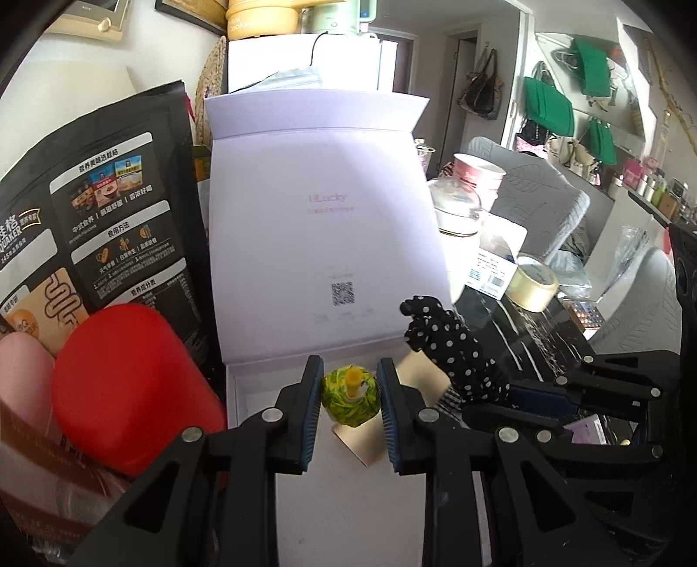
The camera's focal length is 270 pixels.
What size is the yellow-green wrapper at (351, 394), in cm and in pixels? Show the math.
True size ~ 2.4 cm
Opposite edges: (326, 410), (375, 380)
Apparent size = sqrt((375 - 326)**2 + (410 - 380)**2) = 57 px
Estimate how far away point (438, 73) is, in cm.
206.2
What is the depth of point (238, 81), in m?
0.55
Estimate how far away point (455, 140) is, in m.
2.22
